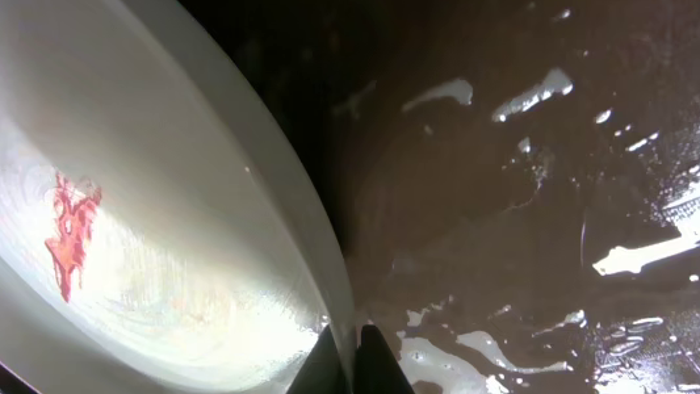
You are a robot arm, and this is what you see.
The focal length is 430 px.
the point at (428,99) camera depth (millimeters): 79
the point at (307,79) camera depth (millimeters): 85
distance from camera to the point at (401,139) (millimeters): 86
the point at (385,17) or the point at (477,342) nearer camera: point at (385,17)
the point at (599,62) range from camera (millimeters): 67
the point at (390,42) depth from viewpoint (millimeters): 76
